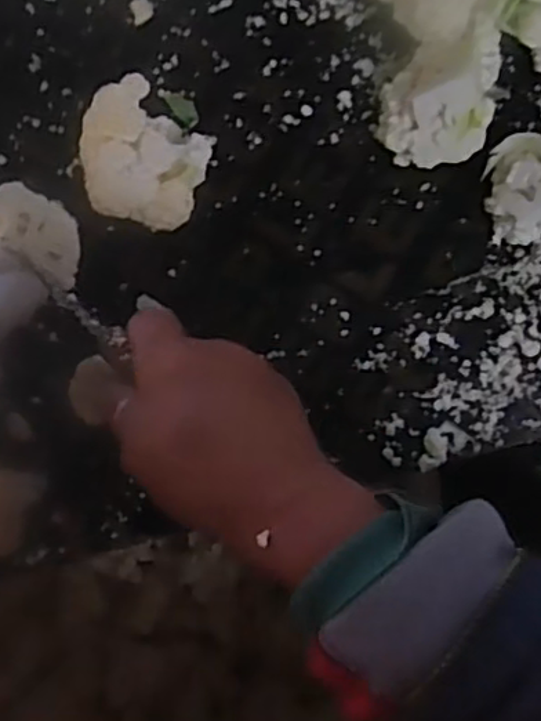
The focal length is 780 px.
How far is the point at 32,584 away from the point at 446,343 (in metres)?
0.323

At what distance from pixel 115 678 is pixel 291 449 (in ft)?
0.995

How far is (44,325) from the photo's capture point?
15.96 inches

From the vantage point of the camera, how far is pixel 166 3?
0.435m

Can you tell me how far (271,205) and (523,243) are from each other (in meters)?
0.139

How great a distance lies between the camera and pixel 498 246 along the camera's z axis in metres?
0.440

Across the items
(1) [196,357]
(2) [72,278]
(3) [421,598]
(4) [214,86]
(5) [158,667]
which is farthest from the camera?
(5) [158,667]

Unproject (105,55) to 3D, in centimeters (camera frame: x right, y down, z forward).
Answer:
(-8.9, -16.4, 42.8)

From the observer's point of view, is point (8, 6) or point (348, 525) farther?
point (8, 6)

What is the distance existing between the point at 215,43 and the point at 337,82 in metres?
0.070

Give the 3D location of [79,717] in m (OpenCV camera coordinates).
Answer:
(-0.130, 0.242, 0.522)

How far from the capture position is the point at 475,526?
296 mm

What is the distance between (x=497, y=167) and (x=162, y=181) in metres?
0.177

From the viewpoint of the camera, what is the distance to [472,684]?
273 mm

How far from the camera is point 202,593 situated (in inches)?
22.16

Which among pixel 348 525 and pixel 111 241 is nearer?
pixel 348 525

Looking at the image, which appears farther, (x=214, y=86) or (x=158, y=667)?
(x=158, y=667)

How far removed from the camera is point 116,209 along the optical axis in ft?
1.270

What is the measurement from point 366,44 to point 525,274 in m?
0.155

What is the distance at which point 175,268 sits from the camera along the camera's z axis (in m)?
0.419

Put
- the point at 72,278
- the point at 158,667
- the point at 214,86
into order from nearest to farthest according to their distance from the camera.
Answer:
1. the point at 72,278
2. the point at 214,86
3. the point at 158,667

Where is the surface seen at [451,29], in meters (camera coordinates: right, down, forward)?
(0.093, -0.170, 0.411)

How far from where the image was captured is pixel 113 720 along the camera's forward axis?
0.520 meters
